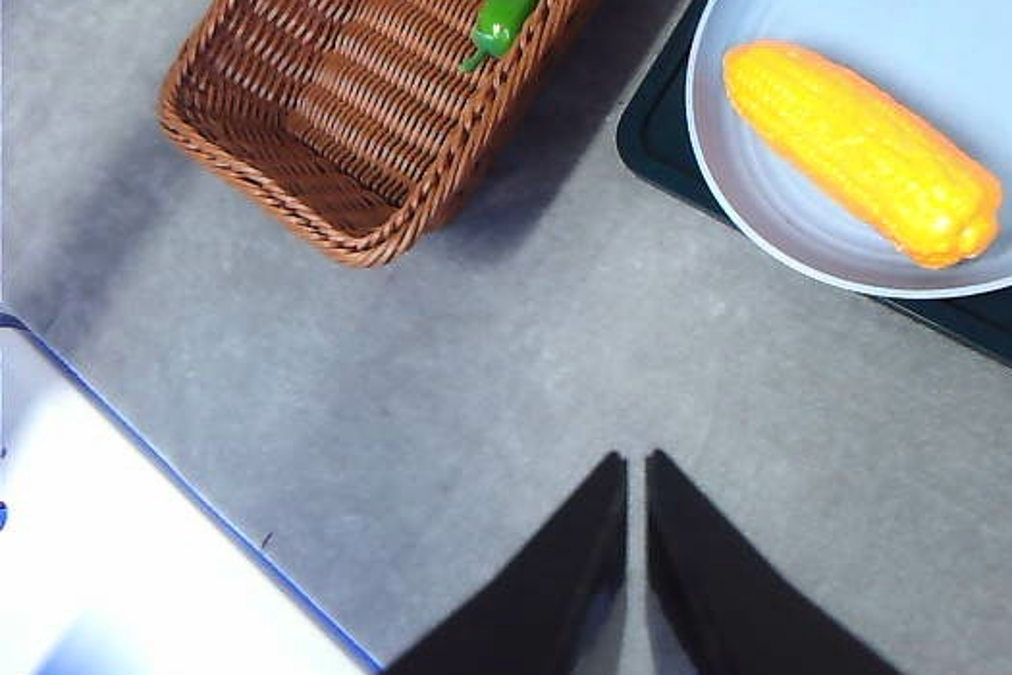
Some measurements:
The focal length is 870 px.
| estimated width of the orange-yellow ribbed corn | 4.3 cm |
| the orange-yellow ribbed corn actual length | 13.2 cm |
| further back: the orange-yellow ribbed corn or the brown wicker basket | the brown wicker basket |
